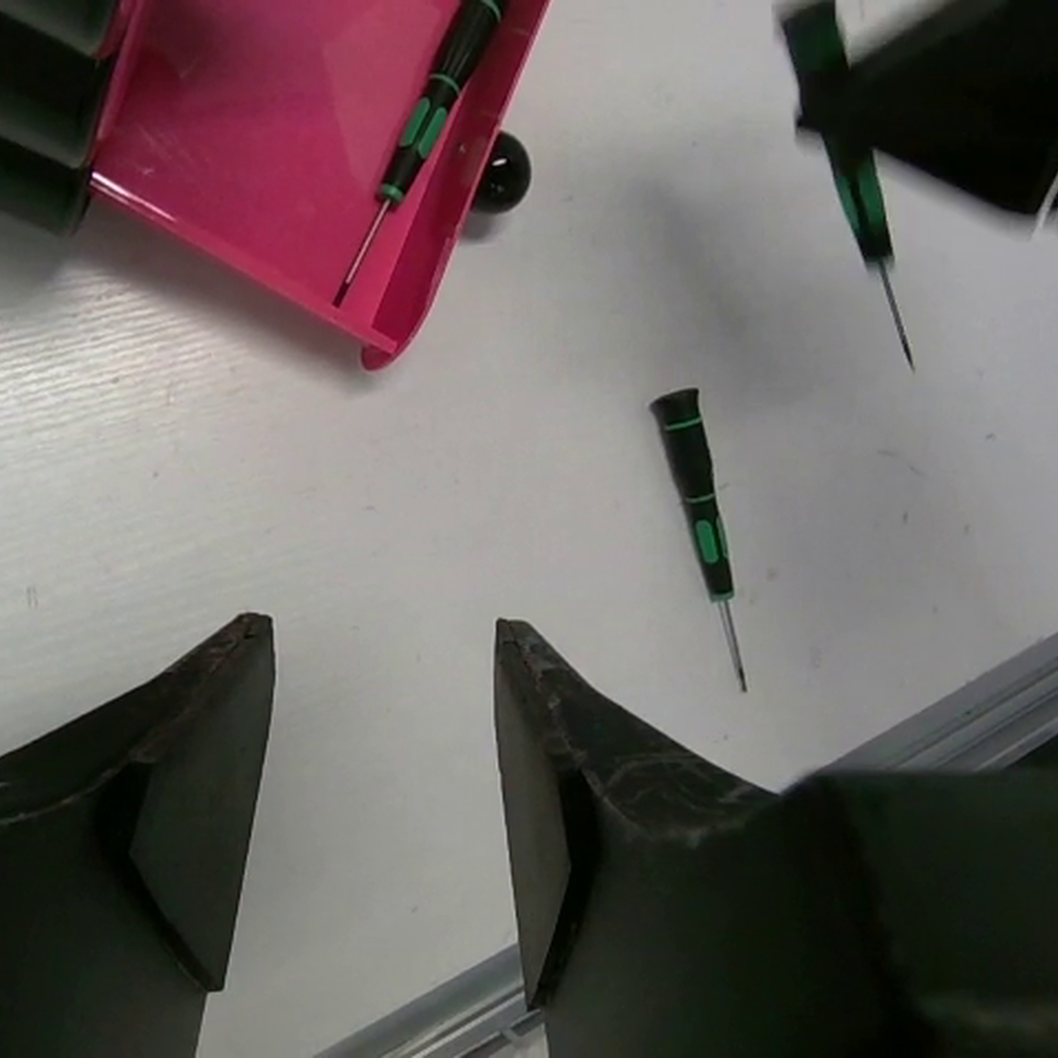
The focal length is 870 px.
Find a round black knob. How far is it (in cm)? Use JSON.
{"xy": [503, 186], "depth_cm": 32.4}
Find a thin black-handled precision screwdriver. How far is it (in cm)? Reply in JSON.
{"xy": [679, 408], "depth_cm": 38.1}
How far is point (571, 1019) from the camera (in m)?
0.078
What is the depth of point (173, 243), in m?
0.303
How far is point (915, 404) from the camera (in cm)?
46.0
